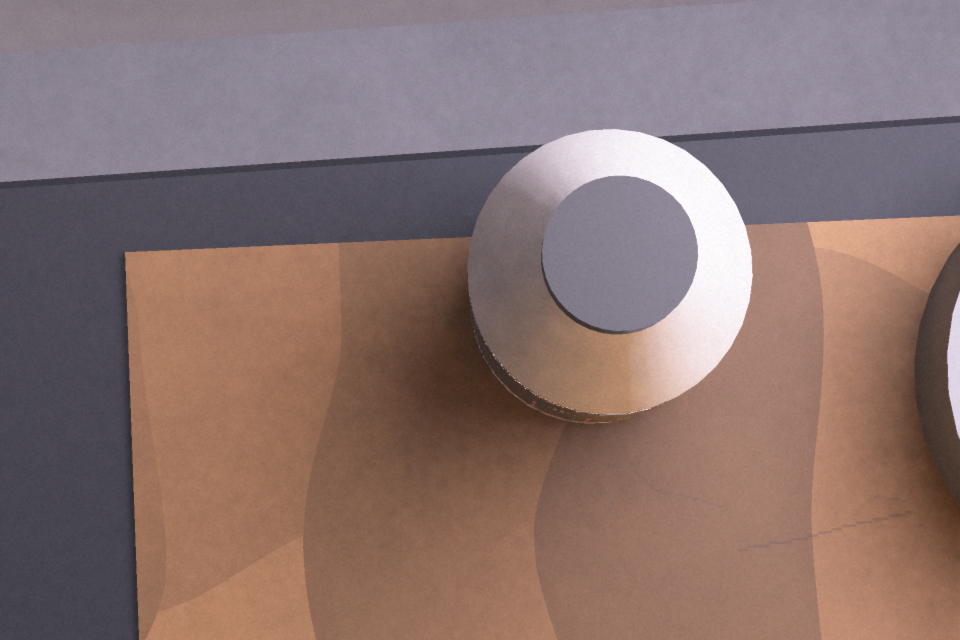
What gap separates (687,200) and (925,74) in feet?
3.477

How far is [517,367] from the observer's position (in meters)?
0.563

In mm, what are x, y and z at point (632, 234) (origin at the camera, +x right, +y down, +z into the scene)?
(29, -16, 523)

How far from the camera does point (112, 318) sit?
670 millimetres

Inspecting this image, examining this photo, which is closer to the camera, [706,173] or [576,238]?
[576,238]

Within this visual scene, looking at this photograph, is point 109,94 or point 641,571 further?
point 109,94

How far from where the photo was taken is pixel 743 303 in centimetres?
56.4

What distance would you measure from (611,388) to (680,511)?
0.114 meters

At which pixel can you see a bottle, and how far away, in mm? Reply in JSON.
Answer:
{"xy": [607, 275], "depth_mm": 523}

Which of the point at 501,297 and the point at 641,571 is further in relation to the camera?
the point at 641,571

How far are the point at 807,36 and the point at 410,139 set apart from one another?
23.8cm

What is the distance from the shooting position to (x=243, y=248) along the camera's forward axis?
66.8 centimetres

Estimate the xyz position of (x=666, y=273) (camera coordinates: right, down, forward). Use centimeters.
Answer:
(3.6, -0.9, 52.3)

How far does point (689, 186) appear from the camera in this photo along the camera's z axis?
0.556 m

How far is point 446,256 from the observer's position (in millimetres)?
668

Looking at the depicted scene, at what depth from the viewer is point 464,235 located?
0.671 metres

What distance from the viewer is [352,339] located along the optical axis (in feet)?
2.188

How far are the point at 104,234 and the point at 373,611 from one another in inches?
4.48
